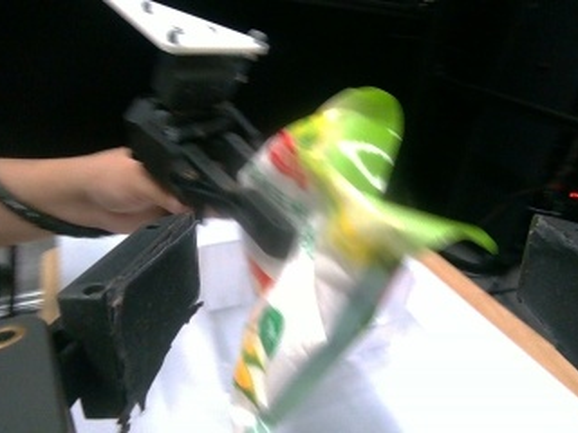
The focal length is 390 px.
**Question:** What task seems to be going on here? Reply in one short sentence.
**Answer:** Someone seems to be using a hand-held gripper to move a colourful packet above a white surface.

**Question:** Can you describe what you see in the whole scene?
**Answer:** A person's arm with a dark band at the wrist reaches in from the left, next to a black gripping device with a white plate on top. A blurry white, green, yellow and red packet is in the middle, above a white surface with a wooden edge. Dark gripper jaws show at the left and right sides, and the background is mostly black.

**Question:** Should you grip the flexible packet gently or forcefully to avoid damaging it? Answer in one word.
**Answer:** Gently

**Question:** Say which is nearer to the lens: the blurred bag at (344, 190) or the spot at (369, 341).
**Answer:** the blurred bag at (344, 190)

